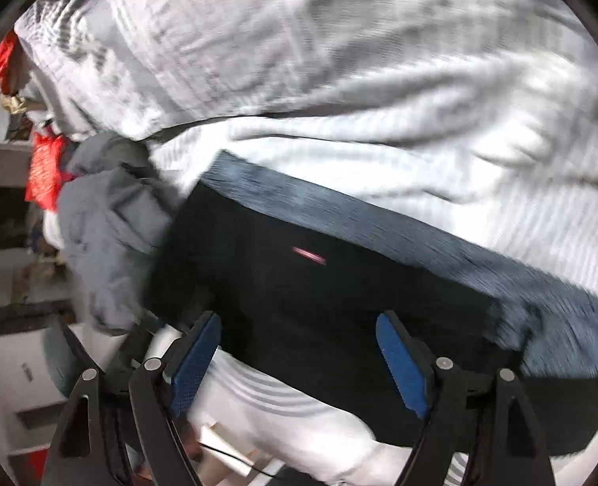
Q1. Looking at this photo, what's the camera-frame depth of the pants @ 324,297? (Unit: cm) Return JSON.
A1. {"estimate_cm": 22.8}

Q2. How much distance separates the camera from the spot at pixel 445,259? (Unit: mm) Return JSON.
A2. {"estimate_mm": 190}

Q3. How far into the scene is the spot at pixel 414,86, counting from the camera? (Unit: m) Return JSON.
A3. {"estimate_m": 0.130}

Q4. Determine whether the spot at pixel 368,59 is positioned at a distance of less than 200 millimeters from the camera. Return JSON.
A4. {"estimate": true}

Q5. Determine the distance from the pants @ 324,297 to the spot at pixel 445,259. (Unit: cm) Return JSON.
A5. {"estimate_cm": 12.0}

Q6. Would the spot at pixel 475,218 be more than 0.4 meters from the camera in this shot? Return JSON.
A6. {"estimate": false}

